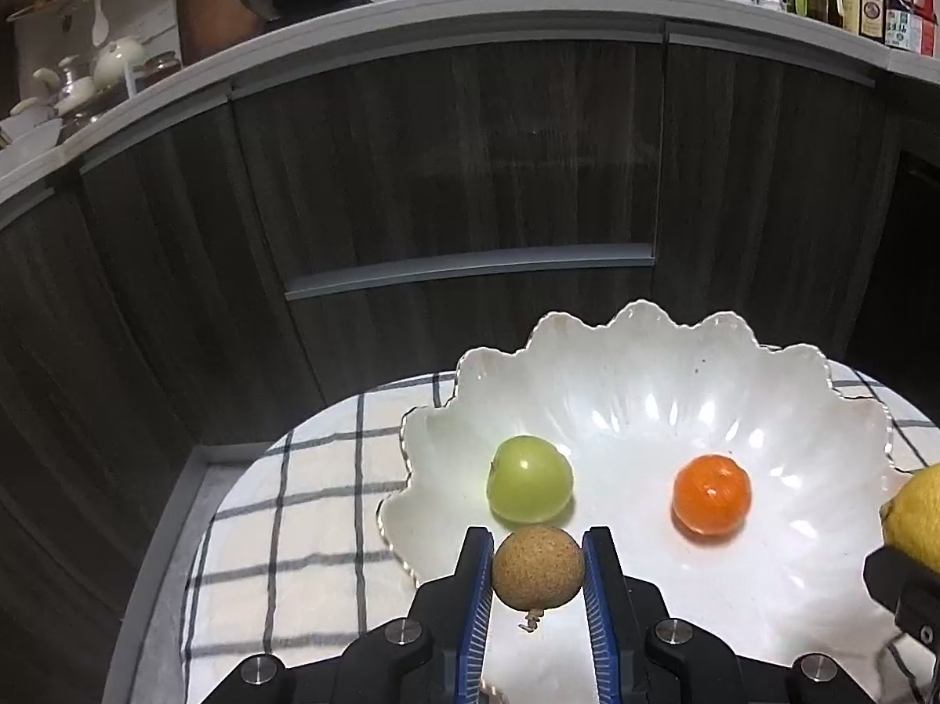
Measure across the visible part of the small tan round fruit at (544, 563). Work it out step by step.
Real size ≈ 2.2 cm
Edge pixels: (501, 602), (572, 539)
Size in pixels = √((572 − 501)² + (602 − 539)²) = 95 px
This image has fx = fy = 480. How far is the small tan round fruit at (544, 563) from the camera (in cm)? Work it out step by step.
Distance from the camera = focal length × real size / size in pixels = 480 × 2.2 / 95 = 11.1 cm
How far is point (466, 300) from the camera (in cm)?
72.7
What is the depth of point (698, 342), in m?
0.32
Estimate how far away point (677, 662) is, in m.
0.07
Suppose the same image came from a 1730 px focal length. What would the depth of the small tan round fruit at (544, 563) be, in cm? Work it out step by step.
Distance from the camera = focal length × real size / size in pixels = 1730 × 2.2 / 95 = 40.1 cm
